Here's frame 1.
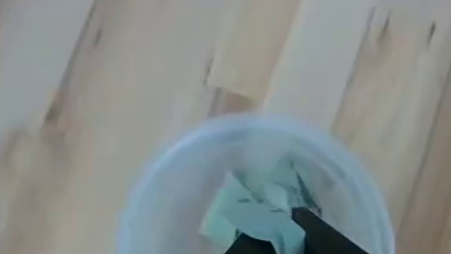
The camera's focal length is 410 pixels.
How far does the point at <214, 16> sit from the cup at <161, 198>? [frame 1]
140 mm
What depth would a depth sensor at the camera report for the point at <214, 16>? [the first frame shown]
263 mm
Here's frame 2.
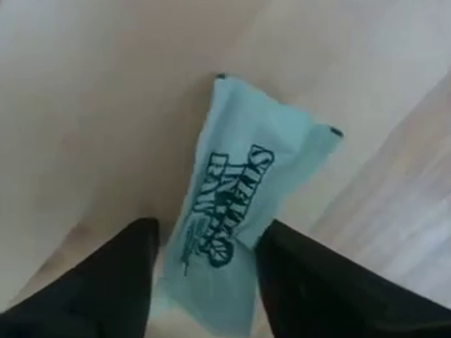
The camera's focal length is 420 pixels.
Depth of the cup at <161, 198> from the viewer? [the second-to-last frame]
164 mm
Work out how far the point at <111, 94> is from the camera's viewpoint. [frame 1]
264 mm
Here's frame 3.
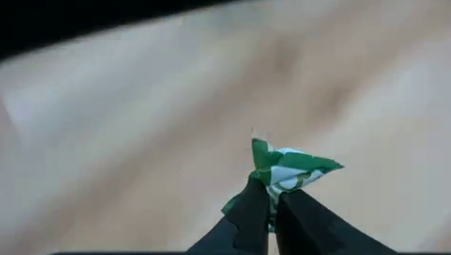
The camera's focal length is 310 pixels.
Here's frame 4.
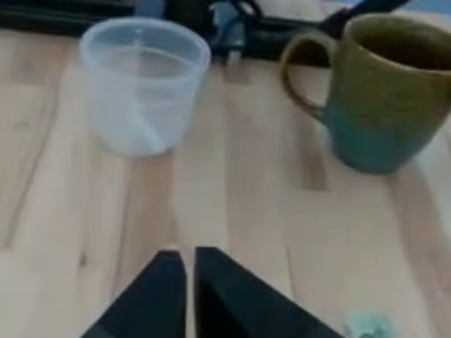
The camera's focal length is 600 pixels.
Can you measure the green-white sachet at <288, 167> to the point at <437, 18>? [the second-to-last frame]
211 mm
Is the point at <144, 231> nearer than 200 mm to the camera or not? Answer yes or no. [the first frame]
Yes
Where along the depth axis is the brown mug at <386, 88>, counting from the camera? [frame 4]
480 mm
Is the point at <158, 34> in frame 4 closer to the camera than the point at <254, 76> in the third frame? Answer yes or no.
No
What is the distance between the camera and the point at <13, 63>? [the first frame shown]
281 mm
